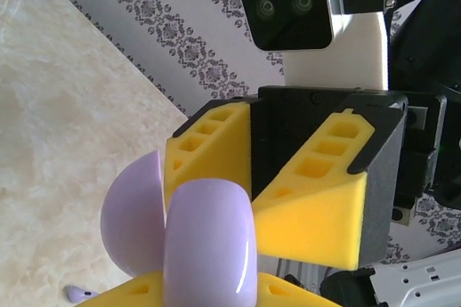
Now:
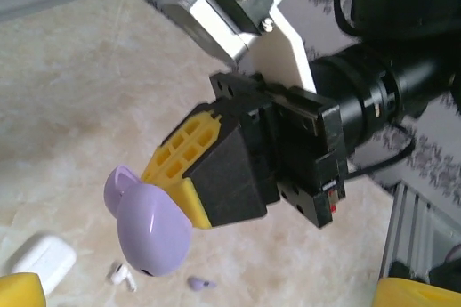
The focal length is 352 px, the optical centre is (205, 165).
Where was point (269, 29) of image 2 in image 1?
moved
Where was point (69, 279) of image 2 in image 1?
out of view
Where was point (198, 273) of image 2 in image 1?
[78, 281]
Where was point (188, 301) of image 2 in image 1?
out of view
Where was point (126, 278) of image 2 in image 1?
out of view
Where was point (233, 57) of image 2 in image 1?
moved
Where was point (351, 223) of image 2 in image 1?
hidden
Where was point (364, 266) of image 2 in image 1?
hidden
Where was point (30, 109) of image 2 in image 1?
out of view
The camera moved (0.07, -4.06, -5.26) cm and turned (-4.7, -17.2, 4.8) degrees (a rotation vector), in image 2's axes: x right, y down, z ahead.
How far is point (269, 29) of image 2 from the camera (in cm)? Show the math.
Match in image 1: it moved, so can't triangulate
Estimated depth ≈ 15.4 cm
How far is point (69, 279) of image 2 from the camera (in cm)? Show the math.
Match in image 1: out of view, so can't triangulate
Estimated depth ≈ 36.5 cm
